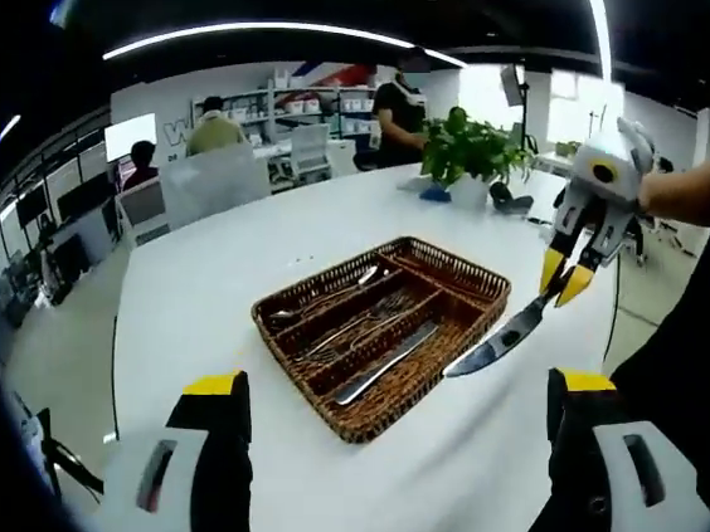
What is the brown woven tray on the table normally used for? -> It is used to store and sort cutlery.
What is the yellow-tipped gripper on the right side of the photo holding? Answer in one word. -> Knife
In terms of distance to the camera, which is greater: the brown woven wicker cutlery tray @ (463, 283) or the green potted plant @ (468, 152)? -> green potted plant
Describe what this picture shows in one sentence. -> A wicker tray with compartments of cutlery sits on a white table in an office, while a yellow-tipped gripper on the right holds a knife beside it and people are visible in the background.
